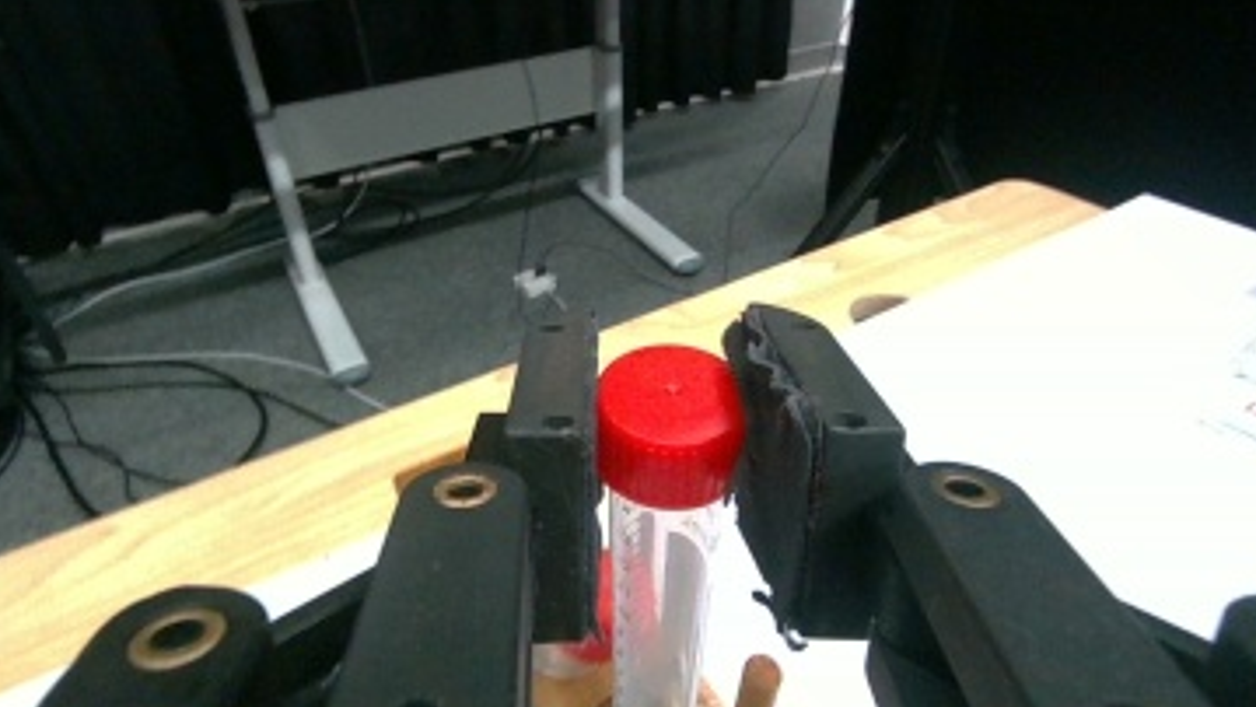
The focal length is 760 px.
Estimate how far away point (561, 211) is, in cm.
193.6
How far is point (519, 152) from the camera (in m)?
2.236
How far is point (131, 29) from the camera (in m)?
1.664
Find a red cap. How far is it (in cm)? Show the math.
Location: (666, 390)
Opposite edges: (669, 348), (669, 509)
Size in the image = 509 − 348 = 161 px
Actual size ≈ 2.0 cm
Distance from the camera = focal length × actual size ÷ size in the image = 760 × 2.0 ÷ 161 = 9.4 cm
